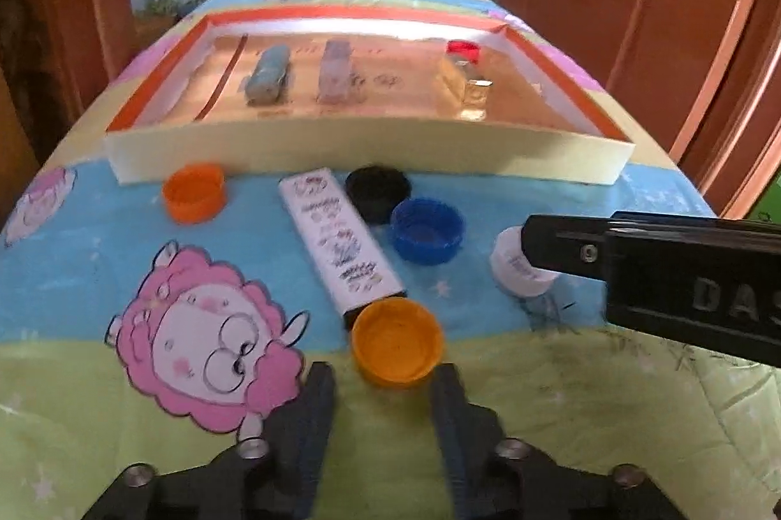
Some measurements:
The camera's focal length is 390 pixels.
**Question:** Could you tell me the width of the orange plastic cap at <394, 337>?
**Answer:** around 0.03 m

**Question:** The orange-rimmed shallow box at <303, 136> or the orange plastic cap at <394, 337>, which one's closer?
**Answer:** the orange plastic cap

